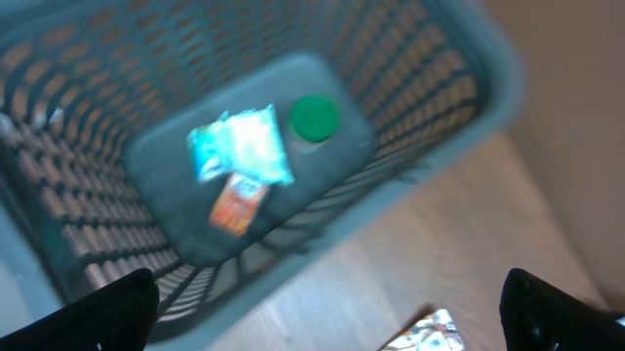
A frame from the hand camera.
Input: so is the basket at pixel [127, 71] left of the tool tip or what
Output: Yes.
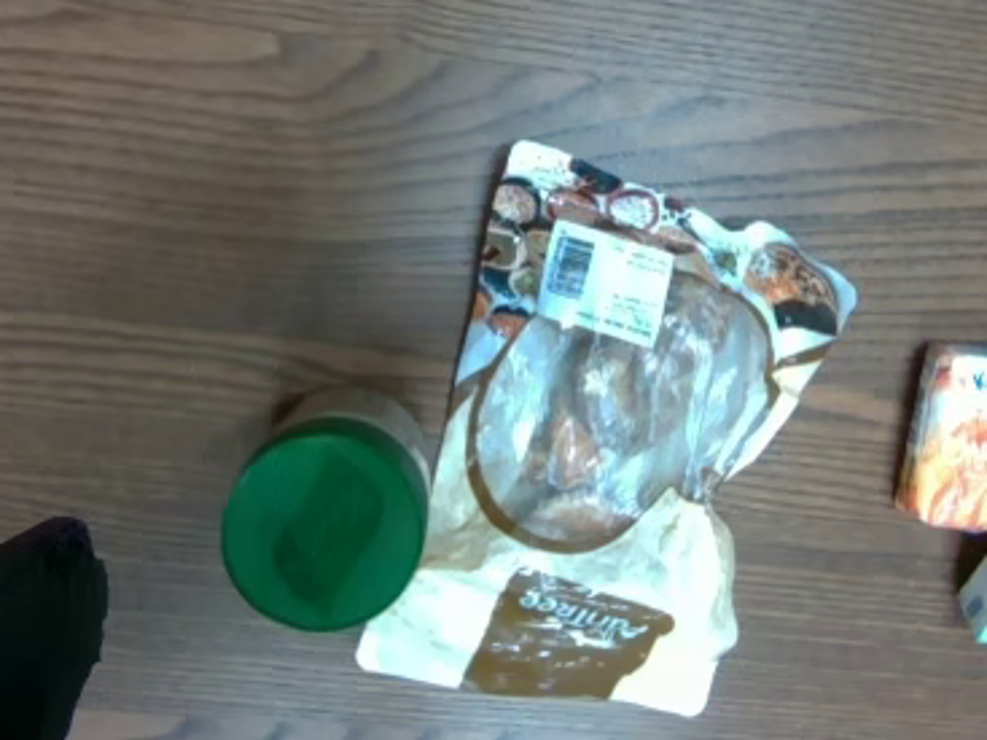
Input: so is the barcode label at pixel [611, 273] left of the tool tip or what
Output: No.
